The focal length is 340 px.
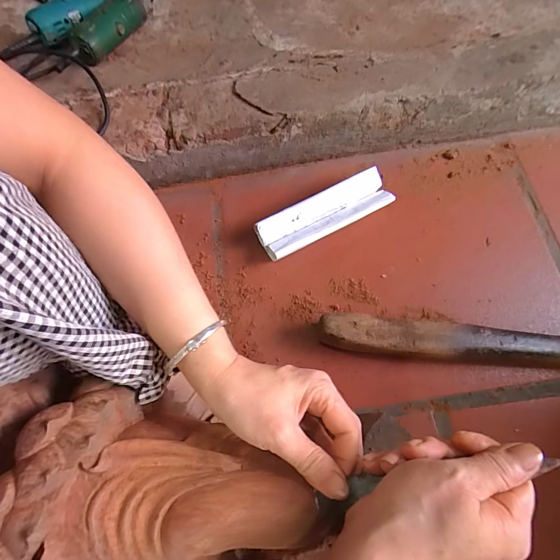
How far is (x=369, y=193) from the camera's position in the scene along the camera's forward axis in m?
0.548

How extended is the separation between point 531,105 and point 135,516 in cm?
79.5

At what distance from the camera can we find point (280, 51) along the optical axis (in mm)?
610

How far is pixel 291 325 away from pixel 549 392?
35.9 cm

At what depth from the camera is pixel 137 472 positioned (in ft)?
0.777

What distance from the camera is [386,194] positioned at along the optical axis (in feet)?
1.770

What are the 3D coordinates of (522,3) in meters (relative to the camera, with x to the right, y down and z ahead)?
(0.553, -0.630, 0.783)

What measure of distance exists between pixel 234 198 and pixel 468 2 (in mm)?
724

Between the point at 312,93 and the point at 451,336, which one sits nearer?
the point at 451,336

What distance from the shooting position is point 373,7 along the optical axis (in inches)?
28.35

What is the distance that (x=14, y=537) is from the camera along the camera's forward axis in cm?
20.0

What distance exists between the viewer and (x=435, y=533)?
0.577ft

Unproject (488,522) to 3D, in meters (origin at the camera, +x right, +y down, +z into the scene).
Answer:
(0.109, 0.127, 0.180)

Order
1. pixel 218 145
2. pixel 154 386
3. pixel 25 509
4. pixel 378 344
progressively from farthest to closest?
pixel 218 145
pixel 378 344
pixel 154 386
pixel 25 509

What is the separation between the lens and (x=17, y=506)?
0.209 m

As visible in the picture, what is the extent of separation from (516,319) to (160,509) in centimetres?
51.0

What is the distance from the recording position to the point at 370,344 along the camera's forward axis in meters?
0.431

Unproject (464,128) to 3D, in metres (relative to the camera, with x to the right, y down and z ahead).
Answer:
(0.328, -0.269, 0.611)

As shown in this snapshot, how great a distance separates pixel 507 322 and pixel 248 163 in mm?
461

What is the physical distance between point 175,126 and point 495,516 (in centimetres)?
54.4

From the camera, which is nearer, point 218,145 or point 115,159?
point 115,159

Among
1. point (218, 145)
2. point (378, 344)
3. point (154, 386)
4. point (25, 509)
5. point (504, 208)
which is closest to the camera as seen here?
point (25, 509)

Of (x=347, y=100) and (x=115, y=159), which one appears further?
(x=347, y=100)
